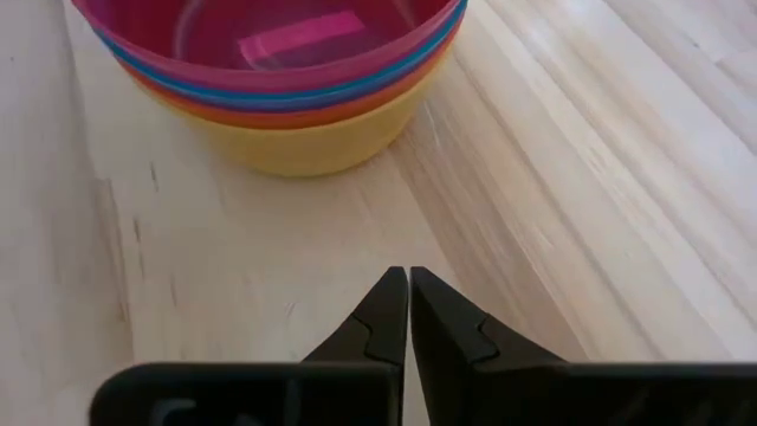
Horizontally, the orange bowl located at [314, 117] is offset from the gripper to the left.
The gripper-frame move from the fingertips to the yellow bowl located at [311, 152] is 3.1 centimeters left, 3.1 centimeters up and 2.7 centimeters forward.
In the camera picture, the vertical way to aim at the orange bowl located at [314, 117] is up.
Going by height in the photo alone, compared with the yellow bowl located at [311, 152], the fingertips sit lower.
